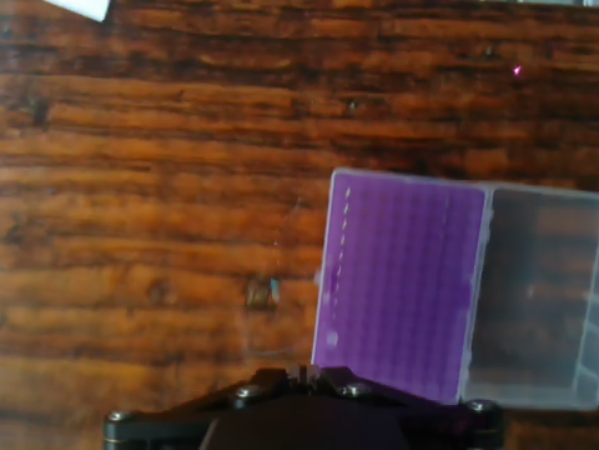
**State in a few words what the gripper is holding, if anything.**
Nothing apparent

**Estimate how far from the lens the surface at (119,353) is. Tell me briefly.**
Depth: 14.3 inches.

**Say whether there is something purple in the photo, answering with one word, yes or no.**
Yes

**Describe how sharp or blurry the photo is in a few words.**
Somewhat blurry and soft

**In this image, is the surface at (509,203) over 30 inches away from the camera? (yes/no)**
No.

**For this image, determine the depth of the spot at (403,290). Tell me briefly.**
It's 12.0 inches away.

